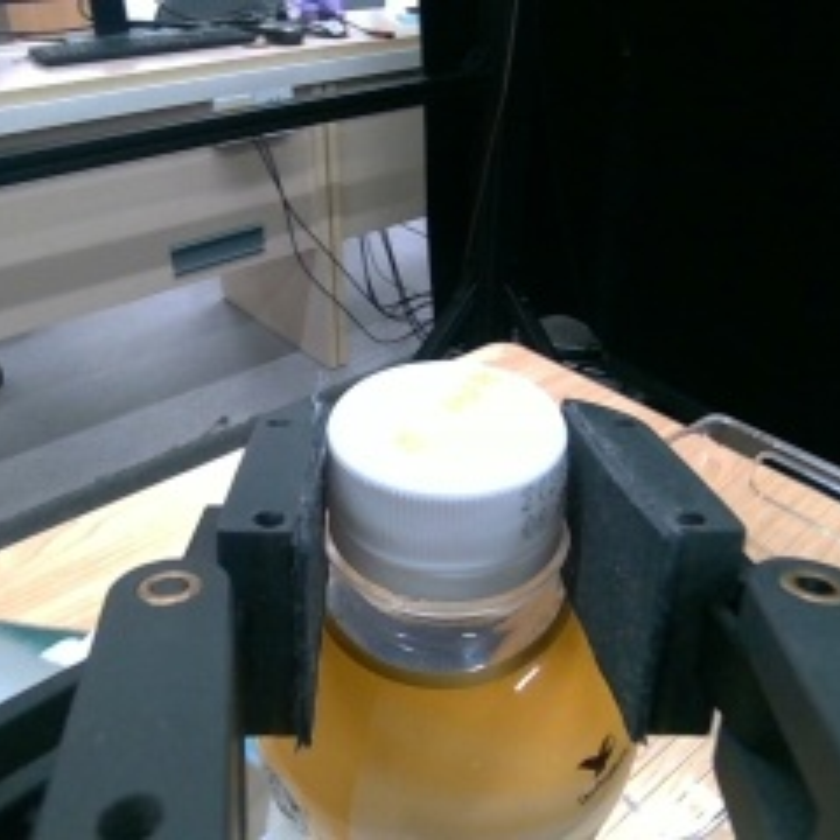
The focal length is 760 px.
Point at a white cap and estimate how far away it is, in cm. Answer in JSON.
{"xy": [442, 428], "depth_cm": 8.0}
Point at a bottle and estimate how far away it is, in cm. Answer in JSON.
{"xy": [470, 733], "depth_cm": 8.2}
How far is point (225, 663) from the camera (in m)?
0.059
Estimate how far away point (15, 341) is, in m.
2.091
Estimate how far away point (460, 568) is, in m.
0.077
